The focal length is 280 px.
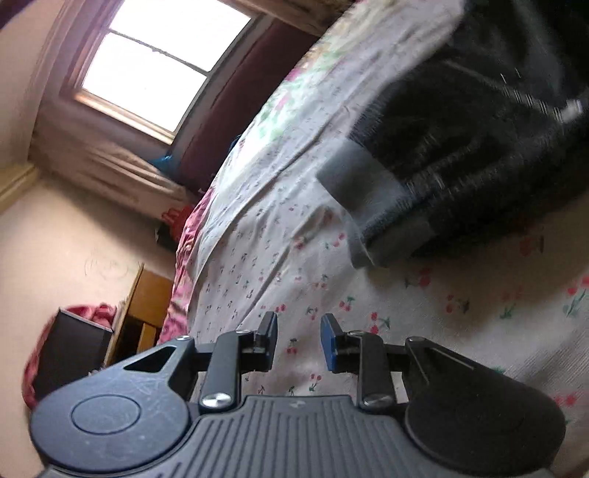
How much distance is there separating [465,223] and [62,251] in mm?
2347

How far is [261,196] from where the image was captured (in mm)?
421

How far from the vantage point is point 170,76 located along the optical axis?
1.832m

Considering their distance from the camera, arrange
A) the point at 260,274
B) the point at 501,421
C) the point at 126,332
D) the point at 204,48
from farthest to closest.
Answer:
the point at 204,48
the point at 126,332
the point at 260,274
the point at 501,421

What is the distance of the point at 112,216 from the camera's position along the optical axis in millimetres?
2089

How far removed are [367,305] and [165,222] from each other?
7.876 ft

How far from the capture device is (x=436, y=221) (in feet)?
0.368

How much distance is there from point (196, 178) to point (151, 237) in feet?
2.286

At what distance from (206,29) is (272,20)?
2.030ft

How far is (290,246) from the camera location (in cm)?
27.1

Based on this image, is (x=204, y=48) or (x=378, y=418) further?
(x=204, y=48)

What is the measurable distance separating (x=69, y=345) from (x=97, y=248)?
96.6 centimetres

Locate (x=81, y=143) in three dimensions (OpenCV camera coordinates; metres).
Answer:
(-1.914, -0.991, 1.737)

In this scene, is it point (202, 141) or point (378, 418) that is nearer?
point (378, 418)

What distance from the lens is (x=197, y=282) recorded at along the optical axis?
0.478m

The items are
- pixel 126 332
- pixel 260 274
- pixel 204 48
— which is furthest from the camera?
pixel 204 48

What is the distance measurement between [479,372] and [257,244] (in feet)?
1.028

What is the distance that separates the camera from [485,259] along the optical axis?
112 mm

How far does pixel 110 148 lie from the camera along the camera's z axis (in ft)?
6.157

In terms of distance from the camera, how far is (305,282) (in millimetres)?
228

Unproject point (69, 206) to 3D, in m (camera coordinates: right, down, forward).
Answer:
(-2.013, -0.427, 1.796)

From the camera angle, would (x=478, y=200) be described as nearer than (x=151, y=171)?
Yes

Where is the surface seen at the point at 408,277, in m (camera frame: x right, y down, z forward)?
(0.066, 0.013, 0.151)
